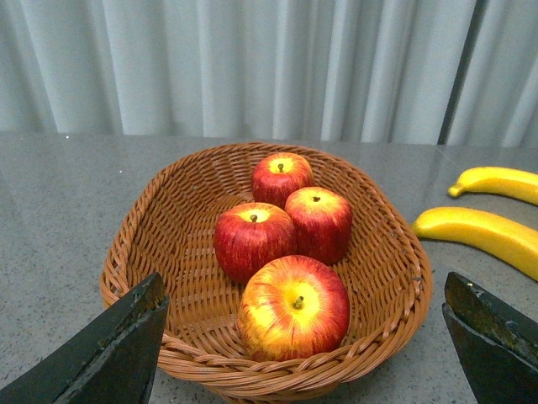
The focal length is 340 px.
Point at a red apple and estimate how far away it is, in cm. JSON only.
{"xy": [282, 172], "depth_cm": 35.2}
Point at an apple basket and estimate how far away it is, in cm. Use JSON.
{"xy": [165, 235], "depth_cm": 32.1}
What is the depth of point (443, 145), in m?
0.687
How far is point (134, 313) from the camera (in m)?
0.080
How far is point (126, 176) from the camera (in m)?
0.508
